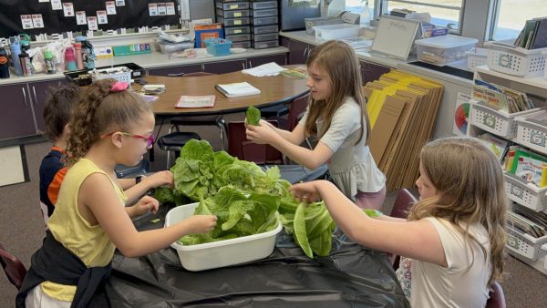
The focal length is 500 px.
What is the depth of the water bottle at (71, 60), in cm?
468.4
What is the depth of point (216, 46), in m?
5.14
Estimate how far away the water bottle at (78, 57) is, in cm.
472.7
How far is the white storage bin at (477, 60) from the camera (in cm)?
352.0
